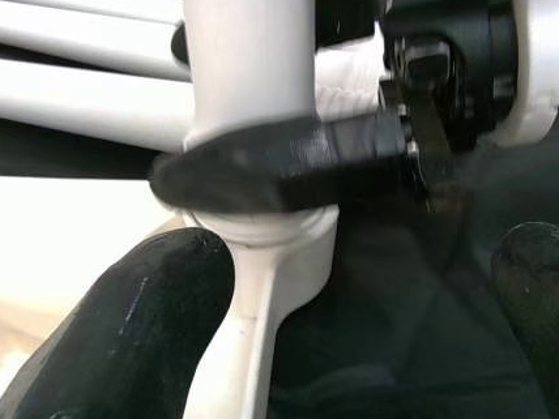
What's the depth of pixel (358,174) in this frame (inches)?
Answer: 5.5 in.
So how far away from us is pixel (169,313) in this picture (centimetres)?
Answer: 7.4 cm.
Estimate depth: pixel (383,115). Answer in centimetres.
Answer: 14.1 cm.
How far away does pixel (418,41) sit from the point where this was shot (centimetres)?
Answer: 13.6 cm.
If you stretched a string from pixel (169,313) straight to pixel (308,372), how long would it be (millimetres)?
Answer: 124 mm.
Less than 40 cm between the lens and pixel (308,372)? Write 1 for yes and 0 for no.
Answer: 1
